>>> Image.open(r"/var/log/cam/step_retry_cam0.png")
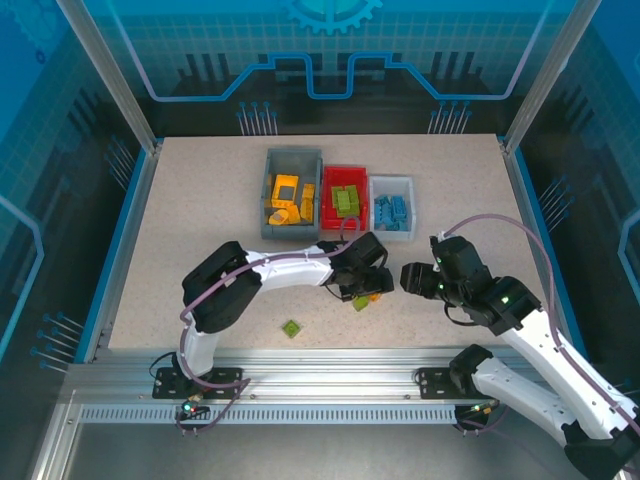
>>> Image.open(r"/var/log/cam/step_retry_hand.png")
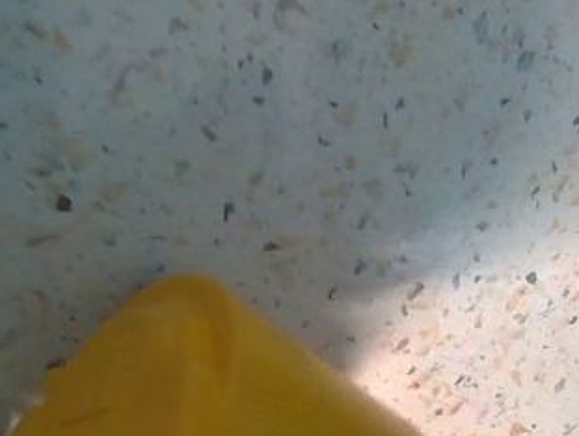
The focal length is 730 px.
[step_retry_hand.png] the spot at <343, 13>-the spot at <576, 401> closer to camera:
the spot at <343, 13>
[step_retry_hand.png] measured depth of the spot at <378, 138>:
10.6 cm
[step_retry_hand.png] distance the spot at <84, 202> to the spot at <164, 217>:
1.1 cm
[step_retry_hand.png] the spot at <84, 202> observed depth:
9.0 cm
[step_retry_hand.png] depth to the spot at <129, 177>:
9.1 cm
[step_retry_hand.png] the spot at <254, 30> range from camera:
9.3 cm
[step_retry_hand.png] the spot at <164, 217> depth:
9.5 cm
